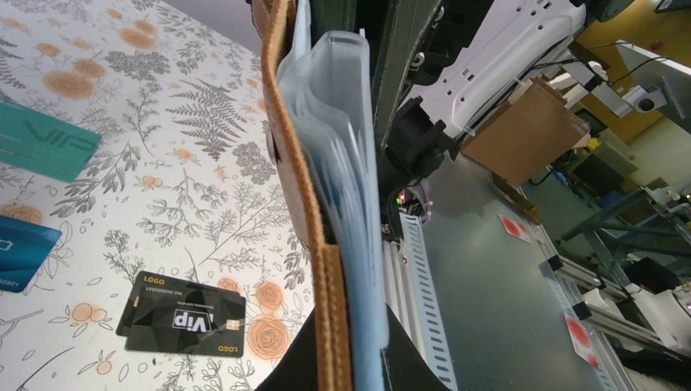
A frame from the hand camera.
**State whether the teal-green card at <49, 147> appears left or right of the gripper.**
The answer is left.

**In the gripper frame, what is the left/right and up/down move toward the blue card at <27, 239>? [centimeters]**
Shift 23.7cm left and 6.6cm down.

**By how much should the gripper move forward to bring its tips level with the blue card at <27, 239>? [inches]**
5.6in or so.

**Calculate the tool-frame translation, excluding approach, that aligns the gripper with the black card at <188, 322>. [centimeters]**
Go 13.0cm left and 13.9cm down.

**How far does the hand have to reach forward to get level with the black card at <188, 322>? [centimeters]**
I'd say 13.7cm.

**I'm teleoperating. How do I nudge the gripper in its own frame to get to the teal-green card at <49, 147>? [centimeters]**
You'd move 26.8cm left, 2.0cm down and 22.1cm forward.

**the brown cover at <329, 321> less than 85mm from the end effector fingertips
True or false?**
true

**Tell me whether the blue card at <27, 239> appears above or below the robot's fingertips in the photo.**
The blue card at <27, 239> appears above the robot's fingertips in the photo.

